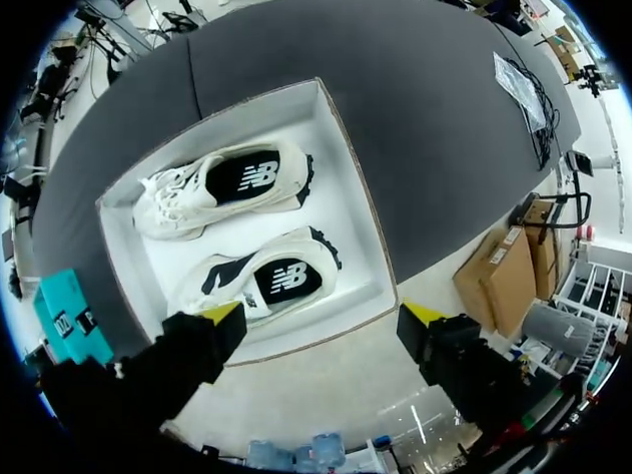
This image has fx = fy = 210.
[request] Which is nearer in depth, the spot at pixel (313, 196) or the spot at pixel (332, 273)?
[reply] spot at pixel (332, 273)
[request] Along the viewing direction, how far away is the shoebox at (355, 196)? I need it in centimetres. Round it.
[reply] 25
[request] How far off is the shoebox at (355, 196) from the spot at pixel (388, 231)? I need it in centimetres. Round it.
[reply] 12
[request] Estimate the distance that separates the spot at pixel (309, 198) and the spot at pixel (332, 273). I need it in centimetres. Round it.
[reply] 13
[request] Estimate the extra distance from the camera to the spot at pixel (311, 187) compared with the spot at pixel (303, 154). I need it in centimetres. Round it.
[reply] 9
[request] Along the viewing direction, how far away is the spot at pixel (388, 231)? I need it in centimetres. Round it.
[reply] 33
